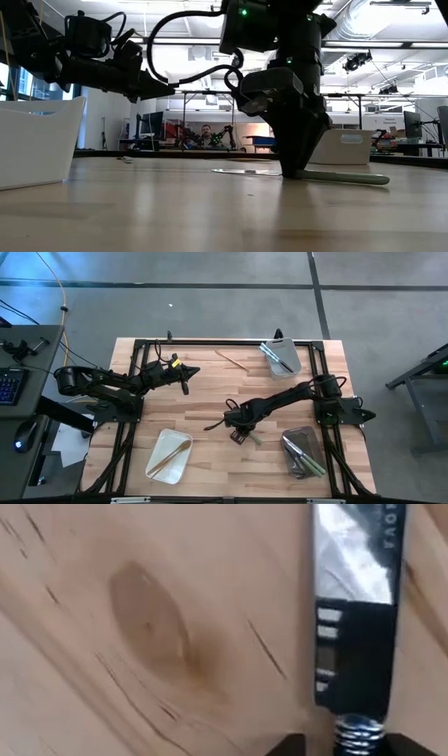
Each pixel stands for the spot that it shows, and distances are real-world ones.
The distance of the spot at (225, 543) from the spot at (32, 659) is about 49 mm.
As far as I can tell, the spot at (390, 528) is 72 mm from the camera.
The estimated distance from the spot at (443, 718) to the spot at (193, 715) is 51 mm.
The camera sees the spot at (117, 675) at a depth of 98 mm.
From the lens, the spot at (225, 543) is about 84 mm away.
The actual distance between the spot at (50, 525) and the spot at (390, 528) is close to 62 mm.
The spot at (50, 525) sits 93 mm from the camera.
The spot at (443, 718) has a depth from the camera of 81 mm.
